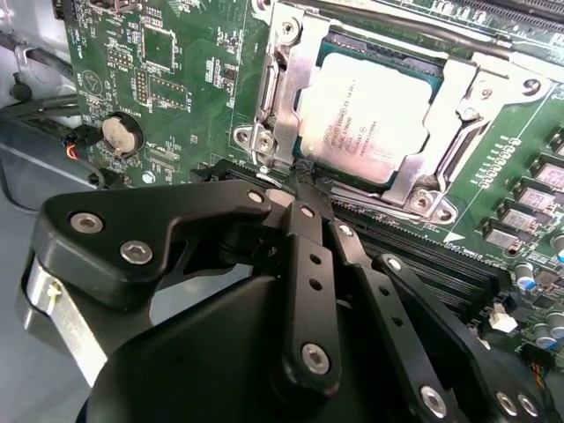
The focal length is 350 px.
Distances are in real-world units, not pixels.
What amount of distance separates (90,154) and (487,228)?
21.1 cm

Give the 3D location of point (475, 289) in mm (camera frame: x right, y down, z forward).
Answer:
(88, 36, 157)

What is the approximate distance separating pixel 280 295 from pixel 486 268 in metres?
0.11

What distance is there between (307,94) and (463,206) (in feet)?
0.26

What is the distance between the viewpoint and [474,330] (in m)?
0.16

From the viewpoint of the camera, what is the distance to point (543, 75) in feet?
0.35

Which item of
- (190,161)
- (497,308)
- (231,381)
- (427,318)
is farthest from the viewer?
(190,161)

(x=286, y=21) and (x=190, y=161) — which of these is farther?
(x=190, y=161)

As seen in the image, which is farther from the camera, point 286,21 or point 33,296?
point 286,21

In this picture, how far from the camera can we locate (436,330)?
0.10 metres

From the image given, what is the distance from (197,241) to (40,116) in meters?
0.19

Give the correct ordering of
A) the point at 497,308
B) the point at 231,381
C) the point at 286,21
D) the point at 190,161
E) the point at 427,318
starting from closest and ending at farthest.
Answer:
the point at 231,381 < the point at 427,318 < the point at 286,21 < the point at 497,308 < the point at 190,161

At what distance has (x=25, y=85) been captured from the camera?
0.21 m

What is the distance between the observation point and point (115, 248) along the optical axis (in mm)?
70

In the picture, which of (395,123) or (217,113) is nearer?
(395,123)

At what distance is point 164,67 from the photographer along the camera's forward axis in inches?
6.11

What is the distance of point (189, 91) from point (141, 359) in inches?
5.08

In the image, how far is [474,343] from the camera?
0.09m

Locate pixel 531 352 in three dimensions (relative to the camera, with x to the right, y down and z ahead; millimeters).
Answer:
(124, 71, 171)

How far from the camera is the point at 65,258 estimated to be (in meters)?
0.07

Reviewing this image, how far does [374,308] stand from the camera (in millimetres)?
86

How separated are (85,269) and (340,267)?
0.225 feet

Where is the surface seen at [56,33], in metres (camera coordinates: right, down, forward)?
(-0.119, -0.094, 0.183)
